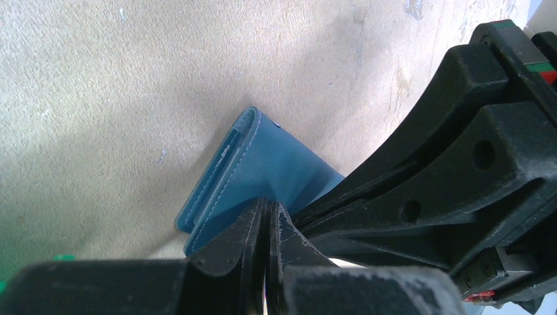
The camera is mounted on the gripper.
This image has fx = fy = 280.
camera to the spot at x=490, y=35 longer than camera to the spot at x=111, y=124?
no
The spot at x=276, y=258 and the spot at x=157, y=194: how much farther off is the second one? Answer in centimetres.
I'd say 5.5 centimeters.
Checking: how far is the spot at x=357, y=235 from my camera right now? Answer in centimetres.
Roughly 12.8 centimeters.
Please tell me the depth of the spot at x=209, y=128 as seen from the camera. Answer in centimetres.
That's 14.1 centimeters.
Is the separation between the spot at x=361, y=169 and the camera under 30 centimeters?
yes
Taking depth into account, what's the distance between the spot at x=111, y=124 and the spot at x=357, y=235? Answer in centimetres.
About 11.5 centimeters, straight-line.
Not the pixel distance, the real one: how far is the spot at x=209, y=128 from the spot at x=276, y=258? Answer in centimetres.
Somewhere around 8.5 centimeters.
